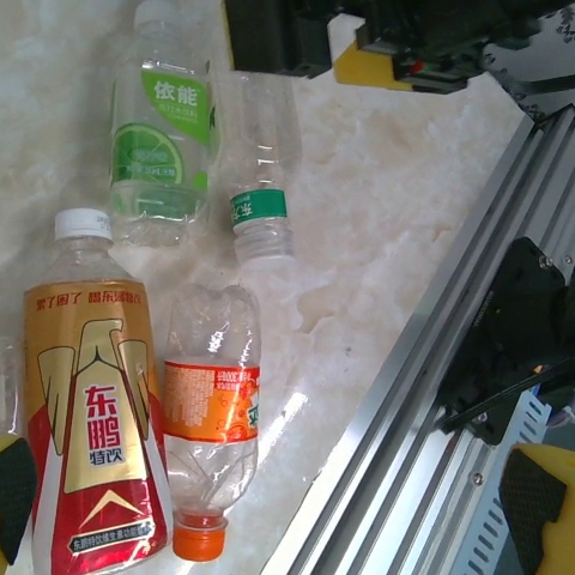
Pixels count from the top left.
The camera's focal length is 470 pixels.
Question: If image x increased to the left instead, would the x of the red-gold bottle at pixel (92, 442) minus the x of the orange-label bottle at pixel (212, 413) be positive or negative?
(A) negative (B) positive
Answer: B

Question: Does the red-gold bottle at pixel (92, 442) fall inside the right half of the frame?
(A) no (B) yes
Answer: A

